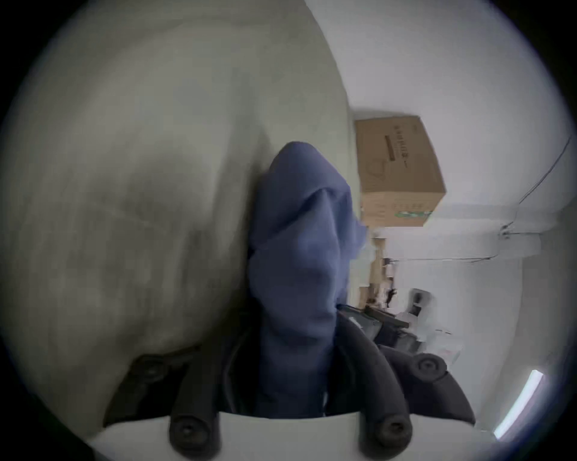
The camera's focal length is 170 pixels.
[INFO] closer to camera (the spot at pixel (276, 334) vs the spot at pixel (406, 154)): the spot at pixel (276, 334)
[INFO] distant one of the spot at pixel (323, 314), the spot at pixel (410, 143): the spot at pixel (410, 143)
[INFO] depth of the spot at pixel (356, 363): 5 centimeters
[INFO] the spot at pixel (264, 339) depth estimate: 7 centimeters
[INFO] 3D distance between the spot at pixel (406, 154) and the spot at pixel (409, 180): 14 centimeters
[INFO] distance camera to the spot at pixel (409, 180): 57 centimeters
